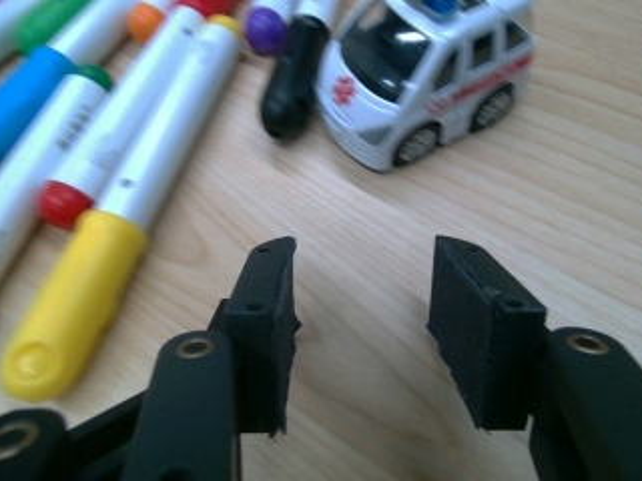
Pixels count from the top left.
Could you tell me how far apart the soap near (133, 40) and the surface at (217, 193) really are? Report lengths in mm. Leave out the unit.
not in frame
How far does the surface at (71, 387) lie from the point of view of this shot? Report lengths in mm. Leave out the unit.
111
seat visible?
no
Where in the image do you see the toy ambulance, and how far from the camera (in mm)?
(422, 77), 111 millimeters
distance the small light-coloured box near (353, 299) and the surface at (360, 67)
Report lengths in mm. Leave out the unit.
small light-coloured box not visible
